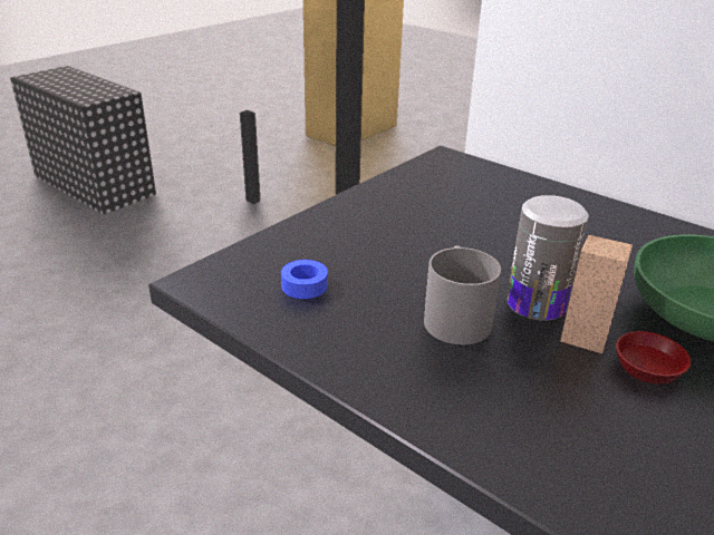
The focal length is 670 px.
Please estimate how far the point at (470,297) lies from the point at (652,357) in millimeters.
194
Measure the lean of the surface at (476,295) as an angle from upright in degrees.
0
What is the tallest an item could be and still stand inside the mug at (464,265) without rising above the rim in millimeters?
68
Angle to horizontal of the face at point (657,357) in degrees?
0
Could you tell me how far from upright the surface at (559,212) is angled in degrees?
90
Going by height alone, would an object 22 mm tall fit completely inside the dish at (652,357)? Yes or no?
no
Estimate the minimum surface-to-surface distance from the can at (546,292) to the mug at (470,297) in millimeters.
30
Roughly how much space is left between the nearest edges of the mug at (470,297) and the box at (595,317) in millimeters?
70
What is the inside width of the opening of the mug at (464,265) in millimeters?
68
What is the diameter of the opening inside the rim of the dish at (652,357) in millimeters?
64
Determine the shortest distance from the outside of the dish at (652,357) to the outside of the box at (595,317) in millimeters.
10
